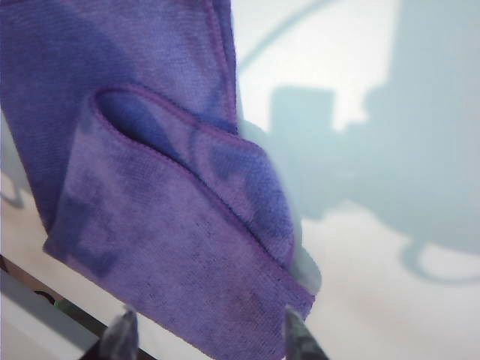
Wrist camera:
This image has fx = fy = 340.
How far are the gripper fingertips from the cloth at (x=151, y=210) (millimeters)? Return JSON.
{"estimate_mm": 108}
